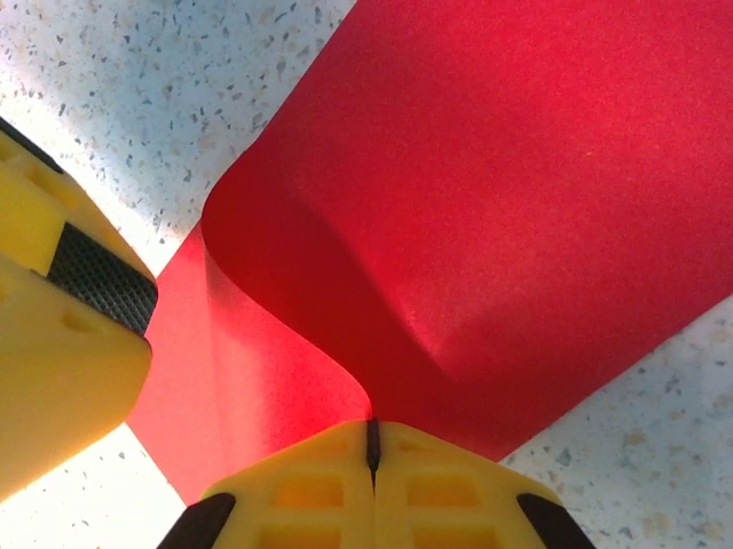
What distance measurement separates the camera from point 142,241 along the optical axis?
13.6 cm

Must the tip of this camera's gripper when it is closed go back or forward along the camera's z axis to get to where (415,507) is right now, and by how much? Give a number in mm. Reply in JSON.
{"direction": "back", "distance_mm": 33}

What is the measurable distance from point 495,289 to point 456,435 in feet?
0.112

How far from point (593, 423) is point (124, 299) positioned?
0.321 feet

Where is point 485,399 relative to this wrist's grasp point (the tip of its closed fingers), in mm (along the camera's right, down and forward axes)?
(24, -8, 4)

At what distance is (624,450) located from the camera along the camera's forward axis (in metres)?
0.088

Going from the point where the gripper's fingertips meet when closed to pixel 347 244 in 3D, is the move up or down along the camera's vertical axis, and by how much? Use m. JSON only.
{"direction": "up", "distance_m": 0.043}

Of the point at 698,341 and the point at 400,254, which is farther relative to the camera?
the point at 400,254

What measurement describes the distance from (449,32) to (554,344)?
69 mm

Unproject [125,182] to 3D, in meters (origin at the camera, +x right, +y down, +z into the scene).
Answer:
(-0.075, -0.030, 0.137)

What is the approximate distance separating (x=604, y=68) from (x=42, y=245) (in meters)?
0.109

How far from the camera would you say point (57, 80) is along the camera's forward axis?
14.5 cm

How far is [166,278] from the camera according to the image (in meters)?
0.133

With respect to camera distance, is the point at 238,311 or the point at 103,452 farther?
the point at 103,452

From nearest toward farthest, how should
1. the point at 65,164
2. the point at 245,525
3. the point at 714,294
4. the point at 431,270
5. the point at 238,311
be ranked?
the point at 245,525
the point at 714,294
the point at 431,270
the point at 238,311
the point at 65,164

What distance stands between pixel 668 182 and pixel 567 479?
0.062m

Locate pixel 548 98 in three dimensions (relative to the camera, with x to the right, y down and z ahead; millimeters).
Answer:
(35, -35, 87)

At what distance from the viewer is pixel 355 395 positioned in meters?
0.110

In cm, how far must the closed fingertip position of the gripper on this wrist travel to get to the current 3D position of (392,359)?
2.0

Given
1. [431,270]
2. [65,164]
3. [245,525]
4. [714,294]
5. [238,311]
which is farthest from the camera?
[65,164]

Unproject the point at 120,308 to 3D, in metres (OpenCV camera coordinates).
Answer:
(-0.050, 0.006, 0.090)

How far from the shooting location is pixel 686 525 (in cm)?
8.5

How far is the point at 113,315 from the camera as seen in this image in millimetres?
90

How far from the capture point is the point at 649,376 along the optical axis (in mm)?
85

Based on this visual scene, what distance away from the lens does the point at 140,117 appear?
13.2 centimetres

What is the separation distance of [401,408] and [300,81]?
0.083 m

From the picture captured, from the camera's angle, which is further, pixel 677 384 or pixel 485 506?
pixel 677 384
